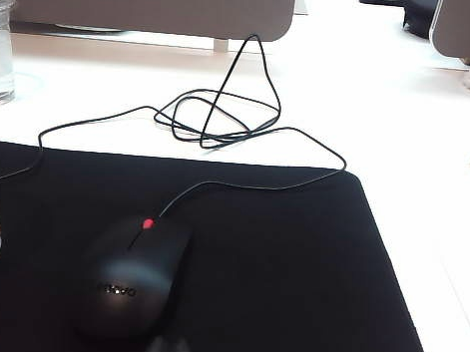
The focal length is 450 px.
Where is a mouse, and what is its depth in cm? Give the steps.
Position in the image: (123, 282)
Edge pixels: (82, 261), (169, 292)
Size in the image = sqrt((169 - 82)^2 + (292 - 261)^2) = 92 px
Actual size: about 5.6 cm
Distance from the camera = focal length * actual size / size in the image = 450 * 5.6 / 92 = 27.4 cm
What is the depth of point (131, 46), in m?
0.70
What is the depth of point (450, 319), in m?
0.28
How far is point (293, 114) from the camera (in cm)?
52.1
